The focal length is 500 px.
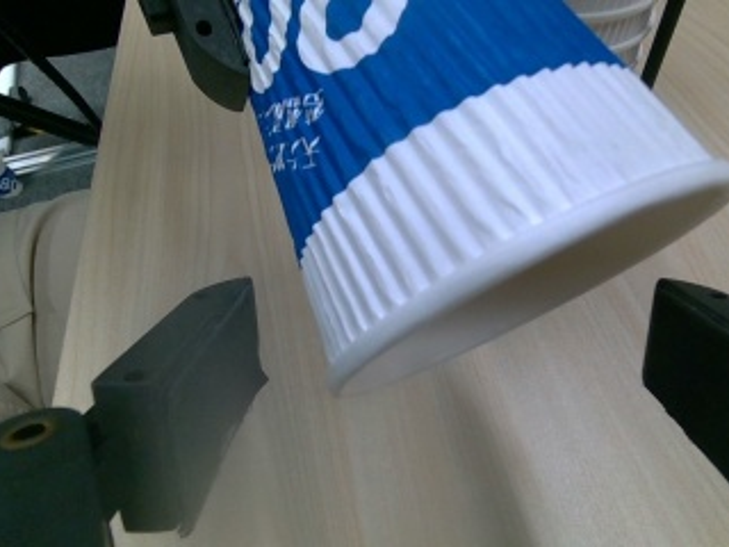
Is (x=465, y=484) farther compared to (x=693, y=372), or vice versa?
(x=465, y=484)

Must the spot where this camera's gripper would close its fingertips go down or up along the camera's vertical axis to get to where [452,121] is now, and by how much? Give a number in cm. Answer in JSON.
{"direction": "up", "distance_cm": 2.6}

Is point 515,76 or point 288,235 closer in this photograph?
point 515,76

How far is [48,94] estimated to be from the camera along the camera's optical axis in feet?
4.938

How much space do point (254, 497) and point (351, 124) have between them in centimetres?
14.0

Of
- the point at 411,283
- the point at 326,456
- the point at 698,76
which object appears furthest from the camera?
the point at 698,76

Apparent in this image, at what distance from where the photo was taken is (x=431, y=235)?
0.196 feet

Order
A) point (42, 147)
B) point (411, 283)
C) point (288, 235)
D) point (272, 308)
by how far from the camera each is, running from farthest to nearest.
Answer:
point (42, 147)
point (288, 235)
point (272, 308)
point (411, 283)

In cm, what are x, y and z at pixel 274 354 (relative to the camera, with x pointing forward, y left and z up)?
(19.7, 3.5, -3.2)

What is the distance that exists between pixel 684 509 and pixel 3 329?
1.188ft

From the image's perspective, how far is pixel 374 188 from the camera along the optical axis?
2.62 inches

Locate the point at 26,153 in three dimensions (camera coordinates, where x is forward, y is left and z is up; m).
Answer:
(1.365, 0.879, 0.313)

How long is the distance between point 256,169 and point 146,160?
0.064 meters

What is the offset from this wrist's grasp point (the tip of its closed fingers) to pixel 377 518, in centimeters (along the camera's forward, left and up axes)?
(4.7, 1.4, -7.2)

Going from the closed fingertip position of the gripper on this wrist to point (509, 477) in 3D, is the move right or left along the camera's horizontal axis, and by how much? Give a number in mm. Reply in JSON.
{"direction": "right", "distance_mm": 29}

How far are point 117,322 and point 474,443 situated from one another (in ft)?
0.506

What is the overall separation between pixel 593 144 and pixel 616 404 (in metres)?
0.139

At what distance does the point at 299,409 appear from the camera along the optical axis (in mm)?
183

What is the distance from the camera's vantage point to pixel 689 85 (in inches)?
10.13

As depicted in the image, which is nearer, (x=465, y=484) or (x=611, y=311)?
(x=465, y=484)

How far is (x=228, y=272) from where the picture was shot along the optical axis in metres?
0.224

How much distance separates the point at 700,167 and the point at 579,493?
129 millimetres

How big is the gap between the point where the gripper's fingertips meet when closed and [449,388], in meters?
0.078

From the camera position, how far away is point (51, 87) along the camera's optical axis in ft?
4.999

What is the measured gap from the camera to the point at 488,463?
0.533ft

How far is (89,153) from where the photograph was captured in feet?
4.395

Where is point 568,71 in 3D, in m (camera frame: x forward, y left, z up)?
(0.064, -0.027, 0.027)
